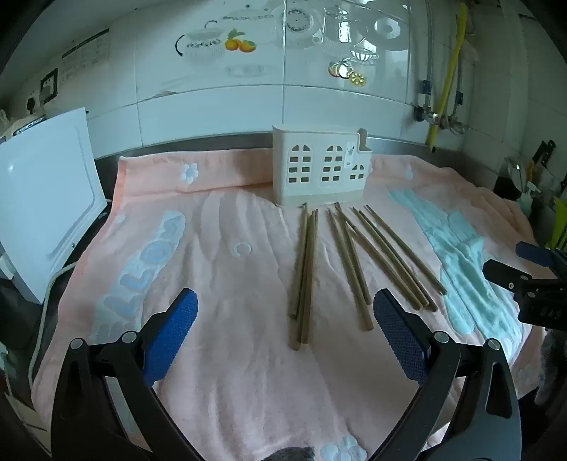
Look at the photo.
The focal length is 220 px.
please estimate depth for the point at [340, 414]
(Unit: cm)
13.2
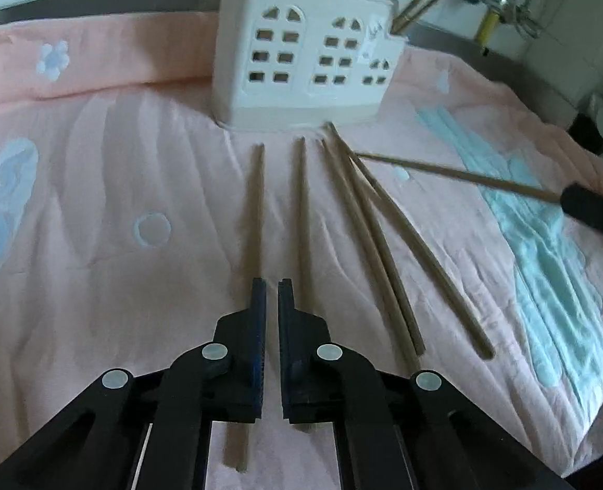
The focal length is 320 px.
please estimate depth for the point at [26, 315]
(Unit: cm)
12.8
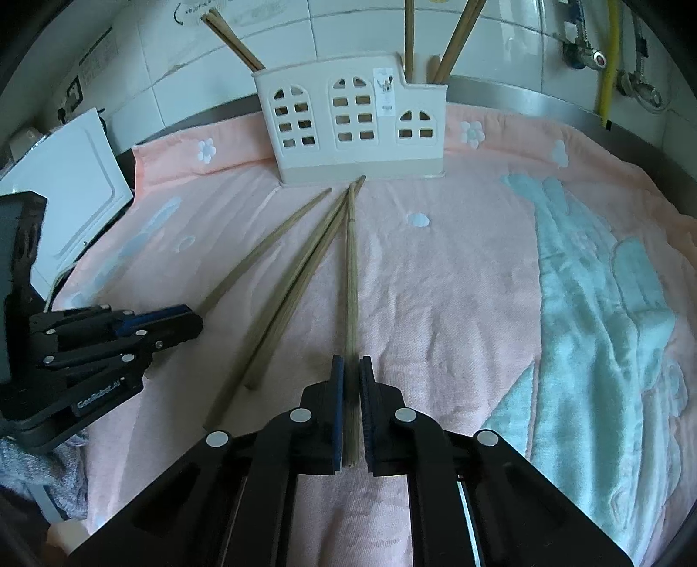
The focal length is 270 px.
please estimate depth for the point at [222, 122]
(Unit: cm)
32.6
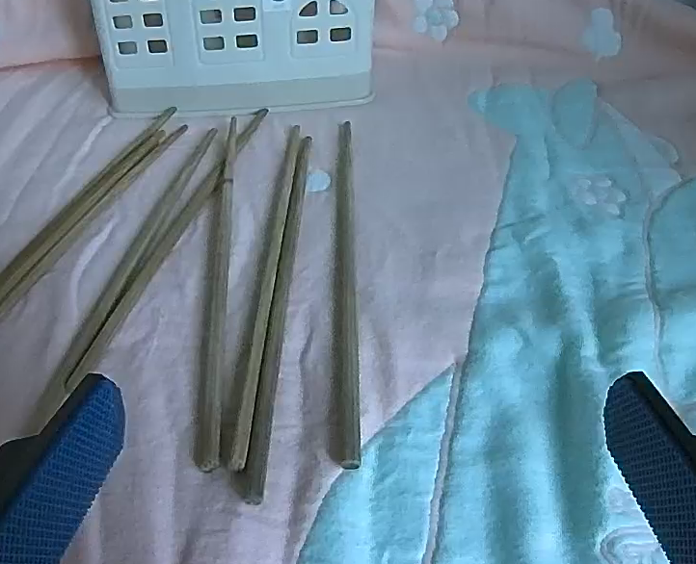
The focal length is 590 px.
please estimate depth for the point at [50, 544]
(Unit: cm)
7.7
